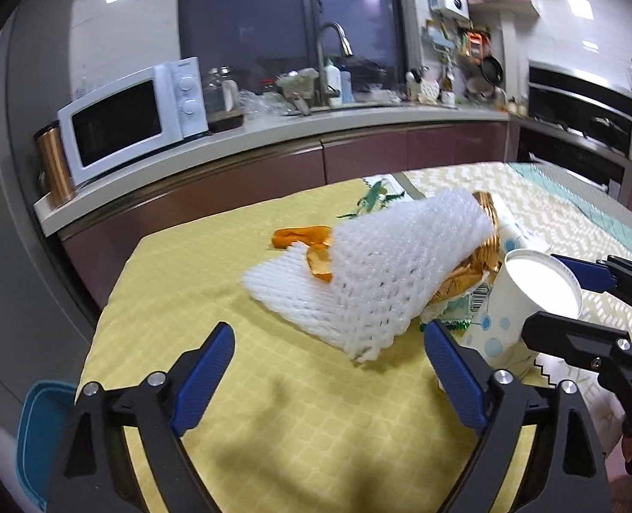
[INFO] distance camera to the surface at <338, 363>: 0.16 metres.
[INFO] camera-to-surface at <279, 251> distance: 0.28 metres.
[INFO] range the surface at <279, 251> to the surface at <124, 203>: 0.45 metres.
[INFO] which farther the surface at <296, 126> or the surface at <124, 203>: The surface at <296, 126>.
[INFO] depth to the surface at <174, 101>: 0.56 metres.
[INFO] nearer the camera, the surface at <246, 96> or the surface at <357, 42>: The surface at <246, 96>.
